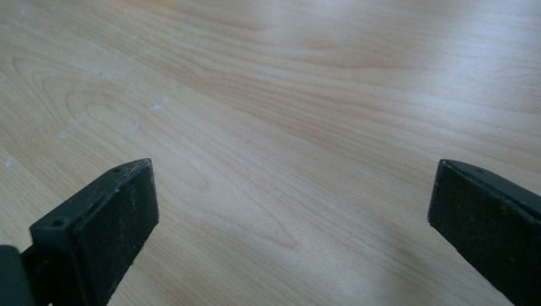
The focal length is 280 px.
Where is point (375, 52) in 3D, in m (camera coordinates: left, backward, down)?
(-0.068, -0.179, -0.065)

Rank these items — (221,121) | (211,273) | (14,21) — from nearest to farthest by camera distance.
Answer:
(211,273), (221,121), (14,21)

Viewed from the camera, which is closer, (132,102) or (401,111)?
(401,111)

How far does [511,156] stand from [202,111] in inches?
6.09

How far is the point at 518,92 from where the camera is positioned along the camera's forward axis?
148 millimetres

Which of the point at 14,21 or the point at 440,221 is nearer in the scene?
the point at 440,221

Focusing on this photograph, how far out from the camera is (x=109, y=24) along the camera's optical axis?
0.23 m

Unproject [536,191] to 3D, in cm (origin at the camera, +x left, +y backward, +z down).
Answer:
(-11.1, -11.5, 1.6)

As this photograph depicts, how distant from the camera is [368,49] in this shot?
0.18m

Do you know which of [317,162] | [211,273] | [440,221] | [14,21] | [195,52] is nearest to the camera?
[440,221]

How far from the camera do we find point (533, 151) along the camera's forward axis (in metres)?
0.13

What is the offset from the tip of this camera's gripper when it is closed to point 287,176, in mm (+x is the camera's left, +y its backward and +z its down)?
(1, -17, 5)

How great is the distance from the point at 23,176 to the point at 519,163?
24.0 centimetres

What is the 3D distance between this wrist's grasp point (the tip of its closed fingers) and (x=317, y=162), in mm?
24

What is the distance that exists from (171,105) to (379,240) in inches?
5.21

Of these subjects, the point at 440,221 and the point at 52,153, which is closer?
the point at 440,221

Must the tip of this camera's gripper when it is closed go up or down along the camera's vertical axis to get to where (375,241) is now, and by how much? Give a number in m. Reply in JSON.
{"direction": "down", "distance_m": 0.028}

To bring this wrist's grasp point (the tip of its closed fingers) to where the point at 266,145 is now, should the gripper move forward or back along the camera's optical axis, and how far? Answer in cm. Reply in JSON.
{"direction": "forward", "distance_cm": 2.8}

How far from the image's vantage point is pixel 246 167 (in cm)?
13.4

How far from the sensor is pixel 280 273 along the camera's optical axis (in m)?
0.10

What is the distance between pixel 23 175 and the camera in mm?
143

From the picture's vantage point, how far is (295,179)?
0.419 feet

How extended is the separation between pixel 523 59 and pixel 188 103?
200 mm

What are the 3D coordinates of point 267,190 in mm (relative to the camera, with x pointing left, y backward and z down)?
(1, -125, 17)

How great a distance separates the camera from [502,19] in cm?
18.8

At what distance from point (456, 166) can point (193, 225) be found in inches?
3.88

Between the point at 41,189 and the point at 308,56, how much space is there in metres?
0.17
